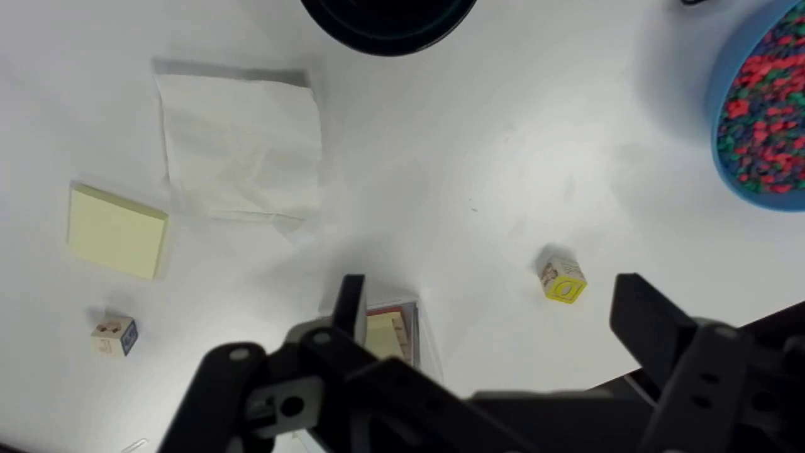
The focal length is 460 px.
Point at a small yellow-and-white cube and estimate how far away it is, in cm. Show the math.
Pixel: (563, 279)
Opposite edges: (543, 266), (580, 292)
Span in pixels = sqrt((580 - 543)^2 + (292 - 266)^2) = 45 px
Actual span: about 4.2 cm
Depth = focal length * actual span / span in pixels = 460 * 4.2 / 45 = 42.9 cm
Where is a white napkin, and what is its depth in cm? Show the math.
Pixel: (241, 124)
Opposite edges: (166, 150), (320, 157)
Span in pixels = sqrt((320 - 166)^2 + (157 - 150)^2) = 154 px
Actual span: about 13.1 cm
Depth = focal length * actual span / span in pixels = 460 * 13.1 / 154 = 39.1 cm
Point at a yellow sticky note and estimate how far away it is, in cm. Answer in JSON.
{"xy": [116, 236], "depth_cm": 43.5}
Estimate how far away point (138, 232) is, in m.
0.433
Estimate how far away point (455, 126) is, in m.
0.384
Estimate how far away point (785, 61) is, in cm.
31.8
